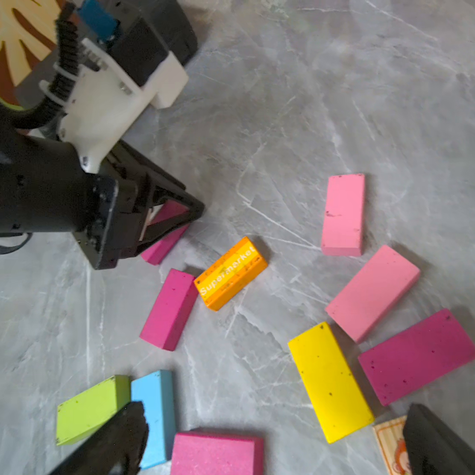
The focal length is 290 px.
remaining stroke from the jaw tips to the yellow block - 6.4 centimeters
left or right from the gripper to the yellow block - right
